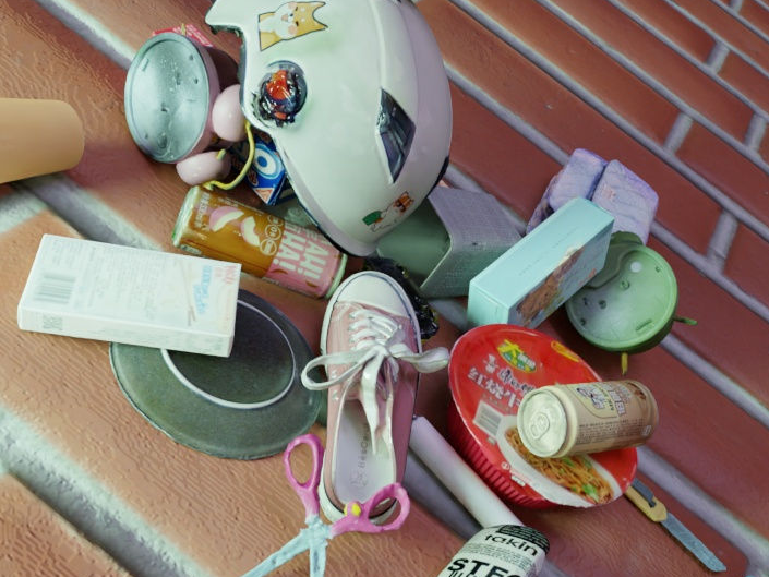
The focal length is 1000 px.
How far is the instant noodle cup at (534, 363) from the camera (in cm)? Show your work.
Edges: (455, 447), (635, 448)
Physical size ≈ 15.9 cm
Size in pixels = √((635 - 455)² + (448 - 447)²) = 180 px
Depth = focal length × physical size / size in pixels = 1000 × 15.9 / 180 = 88.3 cm
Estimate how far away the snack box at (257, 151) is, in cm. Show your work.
Edges: (194, 24), (256, 194)
Physical size ≈ 18.0 cm
Size in pixels = √((256 - 194)² + (194 - 24)²) = 181 px
Depth = focal length × physical size / size in pixels = 1000 × 18.0 / 181 = 99.4 cm
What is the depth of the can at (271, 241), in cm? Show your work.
Edges: (178, 214), (345, 274)
Physical size ≈ 15.7 cm
Size in pixels = √((345 - 178)² + (274 - 214)²) = 177 px
Depth = focal length × physical size / size in pixels = 1000 × 15.7 / 177 = 88.7 cm
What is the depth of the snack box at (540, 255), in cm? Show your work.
Edges: (472, 326), (609, 214)
Physical size ≈ 17.5 cm
Size in pixels = √((609 - 472)² + (326 - 214)²) = 177 px
Depth = focal length × physical size / size in pixels = 1000 × 17.5 / 177 = 98.9 cm
